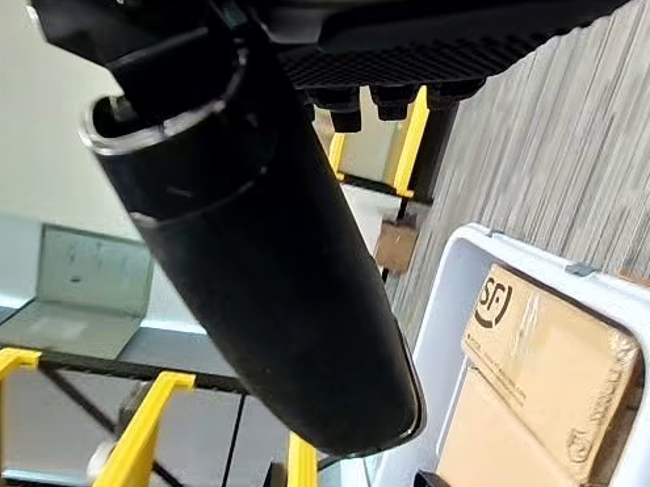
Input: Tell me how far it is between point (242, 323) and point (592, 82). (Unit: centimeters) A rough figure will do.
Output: It comes to 135 cm.
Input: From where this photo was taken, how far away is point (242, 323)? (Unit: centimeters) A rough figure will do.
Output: 7 cm, roughly.
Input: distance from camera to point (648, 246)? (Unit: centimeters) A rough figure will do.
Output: Close to 80 cm.
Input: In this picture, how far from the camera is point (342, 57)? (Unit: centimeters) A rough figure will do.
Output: Its depth is about 6 cm.
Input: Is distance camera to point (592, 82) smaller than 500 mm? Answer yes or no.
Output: No
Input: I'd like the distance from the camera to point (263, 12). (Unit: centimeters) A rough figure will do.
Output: 5 cm or so.
